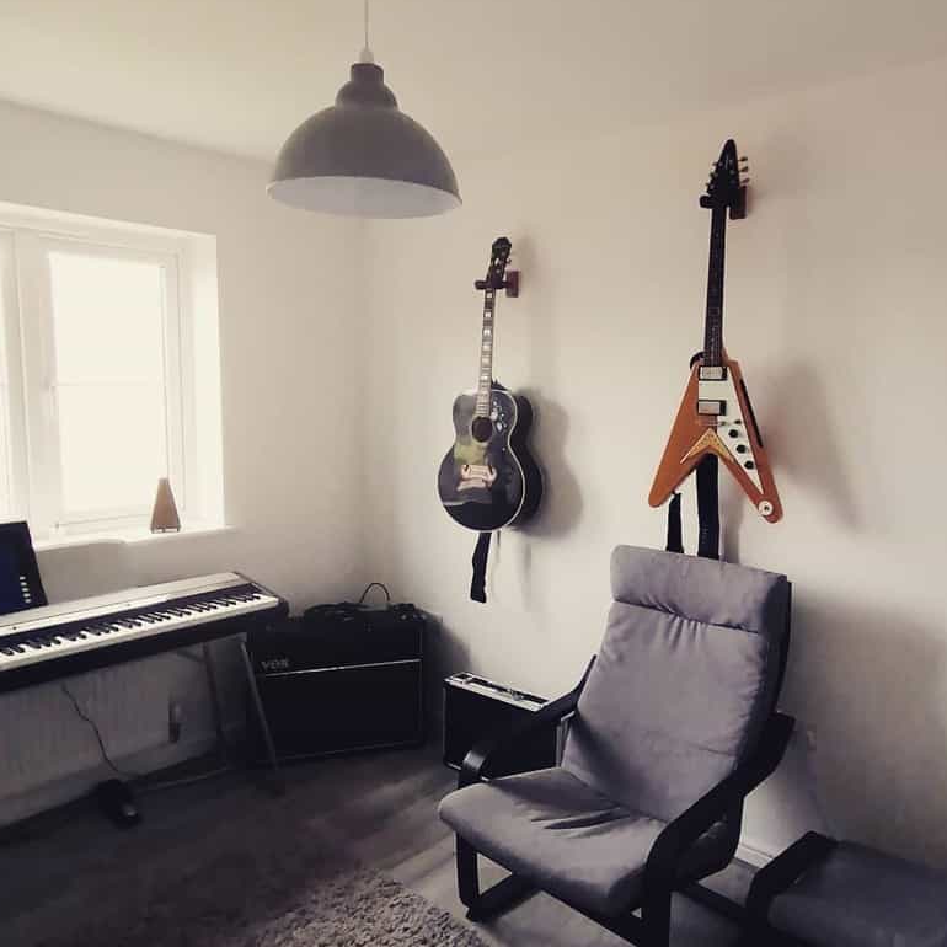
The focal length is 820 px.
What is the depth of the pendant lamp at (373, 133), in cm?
155.3
